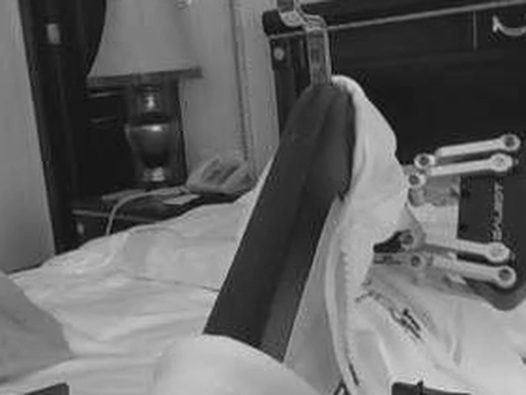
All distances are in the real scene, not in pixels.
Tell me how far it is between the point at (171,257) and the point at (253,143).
I get 1.3 m.
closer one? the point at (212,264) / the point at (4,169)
The point at (212,264) is closest.
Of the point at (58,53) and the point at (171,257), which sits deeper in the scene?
The point at (58,53) is the farther one.
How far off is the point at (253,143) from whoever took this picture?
Roughly 2.8 m.
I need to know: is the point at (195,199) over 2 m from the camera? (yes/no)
yes
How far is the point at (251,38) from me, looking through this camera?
It's roughly 2.7 m from the lens.
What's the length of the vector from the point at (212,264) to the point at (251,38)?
Looks like 1.4 m.
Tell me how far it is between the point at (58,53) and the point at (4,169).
That's roughly 0.7 m.
